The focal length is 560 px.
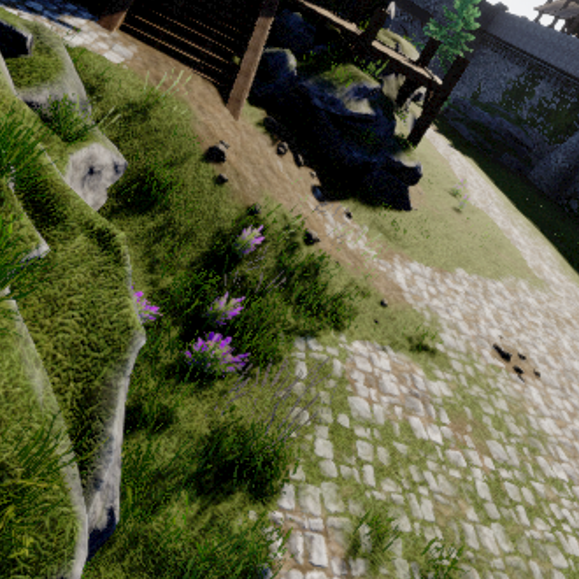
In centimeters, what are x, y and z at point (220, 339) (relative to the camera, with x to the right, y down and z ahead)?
(-93, 62, 840)

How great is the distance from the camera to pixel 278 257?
35.5ft

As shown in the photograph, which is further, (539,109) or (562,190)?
(539,109)

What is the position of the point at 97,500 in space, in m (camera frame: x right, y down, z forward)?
(-1.55, 1.68, 5.33)

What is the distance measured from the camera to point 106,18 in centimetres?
1141

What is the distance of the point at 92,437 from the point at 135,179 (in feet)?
16.8

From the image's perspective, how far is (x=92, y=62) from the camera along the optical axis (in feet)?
31.4

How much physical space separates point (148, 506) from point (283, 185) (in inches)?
292

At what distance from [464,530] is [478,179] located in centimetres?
2293

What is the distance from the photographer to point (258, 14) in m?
13.4

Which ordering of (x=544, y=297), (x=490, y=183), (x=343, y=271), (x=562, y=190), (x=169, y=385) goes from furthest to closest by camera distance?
(x=562, y=190) → (x=490, y=183) → (x=544, y=297) → (x=343, y=271) → (x=169, y=385)

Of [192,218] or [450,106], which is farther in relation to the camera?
[450,106]

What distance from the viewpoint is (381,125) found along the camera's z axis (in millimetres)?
16058

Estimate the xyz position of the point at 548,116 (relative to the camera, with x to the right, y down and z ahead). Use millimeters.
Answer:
(19928, -13258, 39602)

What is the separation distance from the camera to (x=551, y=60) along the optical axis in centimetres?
4033

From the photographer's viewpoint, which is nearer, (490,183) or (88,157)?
(88,157)

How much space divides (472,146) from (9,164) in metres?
36.1

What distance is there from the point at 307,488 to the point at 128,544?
2.26 m

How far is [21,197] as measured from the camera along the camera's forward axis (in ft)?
19.7

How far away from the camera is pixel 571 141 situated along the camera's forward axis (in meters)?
35.2

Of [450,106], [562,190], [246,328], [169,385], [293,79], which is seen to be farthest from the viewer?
[450,106]

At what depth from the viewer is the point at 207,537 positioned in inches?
255

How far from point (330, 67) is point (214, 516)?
1162cm
